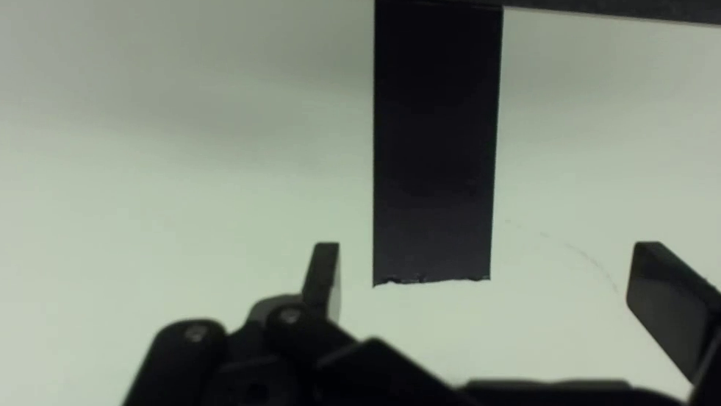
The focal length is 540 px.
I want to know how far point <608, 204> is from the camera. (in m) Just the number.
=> 0.226
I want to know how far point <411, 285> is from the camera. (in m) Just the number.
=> 0.226
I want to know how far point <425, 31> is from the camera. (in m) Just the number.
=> 0.201
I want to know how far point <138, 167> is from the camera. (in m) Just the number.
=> 0.203
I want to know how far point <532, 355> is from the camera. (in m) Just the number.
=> 0.240
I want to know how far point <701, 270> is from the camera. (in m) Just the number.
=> 0.239
